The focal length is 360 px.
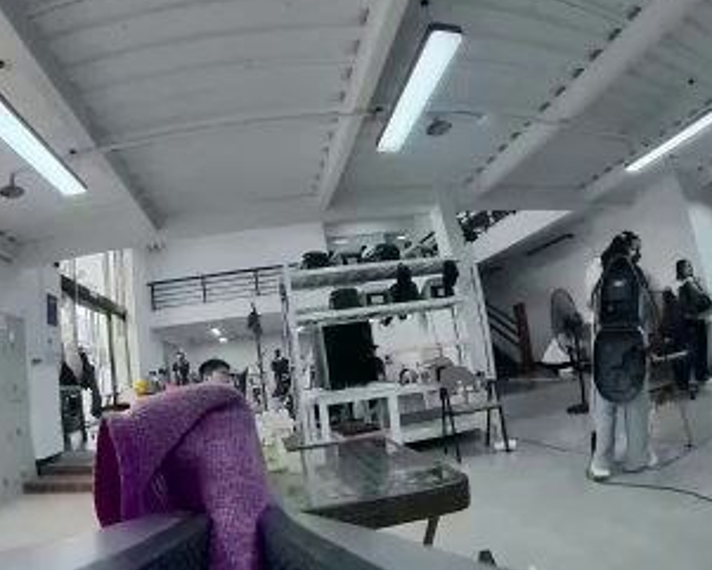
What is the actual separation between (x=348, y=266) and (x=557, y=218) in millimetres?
3323

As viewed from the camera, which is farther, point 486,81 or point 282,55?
point 486,81

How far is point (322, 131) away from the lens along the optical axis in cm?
314.0

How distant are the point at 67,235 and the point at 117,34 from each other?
2.935 meters

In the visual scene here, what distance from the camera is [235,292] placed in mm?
4601

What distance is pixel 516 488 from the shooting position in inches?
87.15

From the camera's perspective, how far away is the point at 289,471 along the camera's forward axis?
93.1 cm

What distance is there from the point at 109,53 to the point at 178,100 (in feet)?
2.077

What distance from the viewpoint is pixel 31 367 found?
106.41 inches

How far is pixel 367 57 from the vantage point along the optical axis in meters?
2.240

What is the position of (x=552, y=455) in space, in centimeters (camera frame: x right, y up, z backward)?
(169.7, -132.4, -276.6)

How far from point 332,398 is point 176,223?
2.826 meters

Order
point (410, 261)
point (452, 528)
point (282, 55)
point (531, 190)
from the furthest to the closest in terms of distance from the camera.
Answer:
point (531, 190) > point (410, 261) > point (282, 55) > point (452, 528)

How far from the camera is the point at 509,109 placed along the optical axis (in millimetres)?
3306

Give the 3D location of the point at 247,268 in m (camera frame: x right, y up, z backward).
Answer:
(-1.455, 0.249, -4.725)

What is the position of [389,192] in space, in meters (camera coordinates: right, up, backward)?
(0.423, 1.127, -4.522)

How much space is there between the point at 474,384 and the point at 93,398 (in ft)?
15.086

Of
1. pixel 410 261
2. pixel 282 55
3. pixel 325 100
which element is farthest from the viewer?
pixel 410 261

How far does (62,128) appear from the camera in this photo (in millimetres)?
2025

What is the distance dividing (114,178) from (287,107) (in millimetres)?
1561

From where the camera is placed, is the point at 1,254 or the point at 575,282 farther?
the point at 575,282

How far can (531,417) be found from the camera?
4.337 metres

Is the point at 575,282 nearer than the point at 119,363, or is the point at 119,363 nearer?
the point at 119,363
